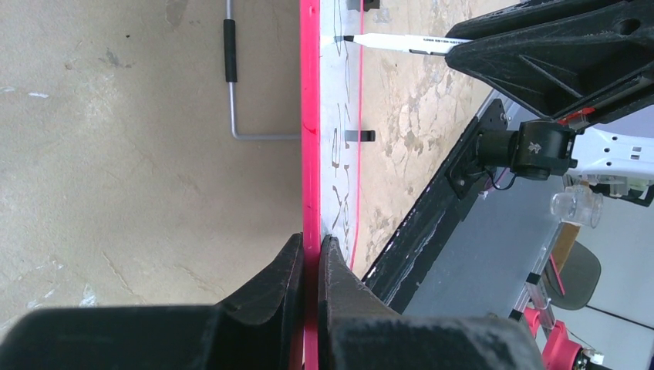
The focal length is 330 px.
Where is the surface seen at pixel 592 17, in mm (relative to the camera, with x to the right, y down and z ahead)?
(128, -84, 161)

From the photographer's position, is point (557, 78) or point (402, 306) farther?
point (402, 306)

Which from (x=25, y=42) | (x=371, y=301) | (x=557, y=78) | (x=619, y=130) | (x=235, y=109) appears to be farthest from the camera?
(x=619, y=130)

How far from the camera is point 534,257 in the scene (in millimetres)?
858

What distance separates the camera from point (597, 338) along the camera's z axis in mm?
2078

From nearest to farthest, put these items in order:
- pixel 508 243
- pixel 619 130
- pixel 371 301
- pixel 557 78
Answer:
pixel 371 301 → pixel 557 78 → pixel 619 130 → pixel 508 243

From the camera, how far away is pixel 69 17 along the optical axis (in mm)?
225

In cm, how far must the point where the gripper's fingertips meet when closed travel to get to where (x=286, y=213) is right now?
21.7

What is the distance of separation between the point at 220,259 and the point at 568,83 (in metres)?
0.306

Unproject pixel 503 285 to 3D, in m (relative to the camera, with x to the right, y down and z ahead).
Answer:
(0.397, 0.226, 0.760)

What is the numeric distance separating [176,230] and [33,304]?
4.15 inches

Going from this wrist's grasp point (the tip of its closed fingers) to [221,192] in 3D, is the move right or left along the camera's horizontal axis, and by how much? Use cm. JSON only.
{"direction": "left", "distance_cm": 9.6}

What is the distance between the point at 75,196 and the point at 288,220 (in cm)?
18.9

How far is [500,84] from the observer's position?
0.199 m

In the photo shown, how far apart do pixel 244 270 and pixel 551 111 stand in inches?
11.63

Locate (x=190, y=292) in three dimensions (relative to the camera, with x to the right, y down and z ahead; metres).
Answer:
(-0.132, 0.098, 0.307)

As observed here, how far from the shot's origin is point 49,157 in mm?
230

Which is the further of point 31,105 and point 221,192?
point 221,192

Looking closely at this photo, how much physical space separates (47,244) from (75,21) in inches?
6.24

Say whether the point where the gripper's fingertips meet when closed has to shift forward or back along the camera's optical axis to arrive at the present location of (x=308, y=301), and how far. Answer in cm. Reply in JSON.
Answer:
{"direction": "back", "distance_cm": 3.1}

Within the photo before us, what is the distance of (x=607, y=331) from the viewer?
208.5 cm

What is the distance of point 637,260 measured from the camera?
7.281 feet

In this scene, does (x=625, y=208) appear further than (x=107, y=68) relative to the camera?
Yes

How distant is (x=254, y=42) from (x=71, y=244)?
22.6 cm

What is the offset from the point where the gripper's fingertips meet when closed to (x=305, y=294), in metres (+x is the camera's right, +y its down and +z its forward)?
(-0.001, 0.013, -0.032)

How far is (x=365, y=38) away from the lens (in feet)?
0.626

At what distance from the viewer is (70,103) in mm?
232
